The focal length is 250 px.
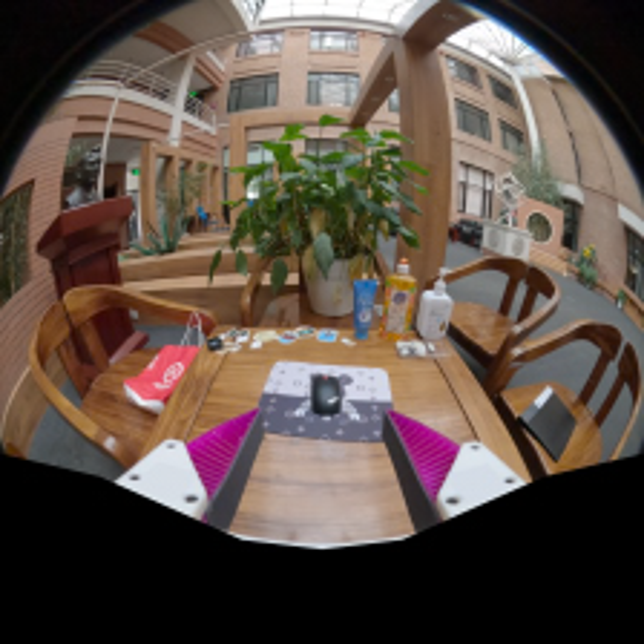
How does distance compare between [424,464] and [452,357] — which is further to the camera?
[452,357]

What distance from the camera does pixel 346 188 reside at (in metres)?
0.918

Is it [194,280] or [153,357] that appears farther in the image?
[194,280]

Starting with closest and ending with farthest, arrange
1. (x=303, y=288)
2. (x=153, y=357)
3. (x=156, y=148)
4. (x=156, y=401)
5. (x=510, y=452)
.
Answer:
(x=510, y=452) → (x=156, y=401) → (x=153, y=357) → (x=303, y=288) → (x=156, y=148)

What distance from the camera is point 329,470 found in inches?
13.19

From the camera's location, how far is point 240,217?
1.049 m

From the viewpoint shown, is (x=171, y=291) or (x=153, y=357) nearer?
(x=153, y=357)

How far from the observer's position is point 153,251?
2546mm

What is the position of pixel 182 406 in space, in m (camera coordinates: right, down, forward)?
(-0.278, 0.170, 0.423)

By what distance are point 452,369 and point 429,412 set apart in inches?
6.59

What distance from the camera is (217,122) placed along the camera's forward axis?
5.058 metres

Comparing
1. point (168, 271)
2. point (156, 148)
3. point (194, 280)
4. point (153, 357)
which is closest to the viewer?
point (153, 357)

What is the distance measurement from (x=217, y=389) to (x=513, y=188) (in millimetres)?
6951

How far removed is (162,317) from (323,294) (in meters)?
0.677

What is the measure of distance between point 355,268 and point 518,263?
1.061 metres

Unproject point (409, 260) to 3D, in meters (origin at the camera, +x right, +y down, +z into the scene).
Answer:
(0.625, -0.439, 1.693)

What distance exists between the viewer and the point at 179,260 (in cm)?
204.0

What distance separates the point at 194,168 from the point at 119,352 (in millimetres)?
6180

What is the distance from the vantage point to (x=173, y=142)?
397.6 centimetres

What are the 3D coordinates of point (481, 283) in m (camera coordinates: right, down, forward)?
(2.518, -0.605, 3.374)

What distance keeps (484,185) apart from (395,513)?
9.135m

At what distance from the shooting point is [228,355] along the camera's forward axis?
23.40 inches

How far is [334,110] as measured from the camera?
333.1 centimetres
